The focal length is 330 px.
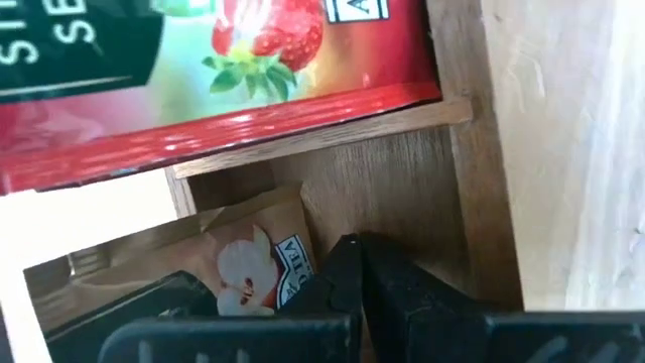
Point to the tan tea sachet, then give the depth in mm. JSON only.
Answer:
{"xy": [253, 264], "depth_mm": 102}

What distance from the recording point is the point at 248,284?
0.331 ft

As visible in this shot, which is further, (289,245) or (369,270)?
(289,245)

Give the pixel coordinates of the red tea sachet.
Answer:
(243, 71)

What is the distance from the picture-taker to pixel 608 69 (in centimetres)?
7.1

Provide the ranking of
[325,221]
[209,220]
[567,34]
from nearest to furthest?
[567,34] → [209,220] → [325,221]

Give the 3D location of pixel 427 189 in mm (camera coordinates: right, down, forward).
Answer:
(29, 1, 93)

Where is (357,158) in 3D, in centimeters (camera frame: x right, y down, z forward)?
(1.0, -0.8, 10.3)

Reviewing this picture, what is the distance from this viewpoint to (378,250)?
0.292ft

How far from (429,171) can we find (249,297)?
6.6 cm

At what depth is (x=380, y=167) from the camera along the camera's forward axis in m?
0.100

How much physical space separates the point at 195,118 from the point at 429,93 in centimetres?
4.9

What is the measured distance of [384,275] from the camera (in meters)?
0.075

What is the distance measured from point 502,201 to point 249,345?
0.062 m

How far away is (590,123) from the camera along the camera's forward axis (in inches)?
2.87

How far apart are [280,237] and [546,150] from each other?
7.9 centimetres

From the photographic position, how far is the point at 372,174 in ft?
0.336

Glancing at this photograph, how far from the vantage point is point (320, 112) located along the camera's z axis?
0.201ft

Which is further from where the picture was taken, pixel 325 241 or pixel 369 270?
pixel 325 241
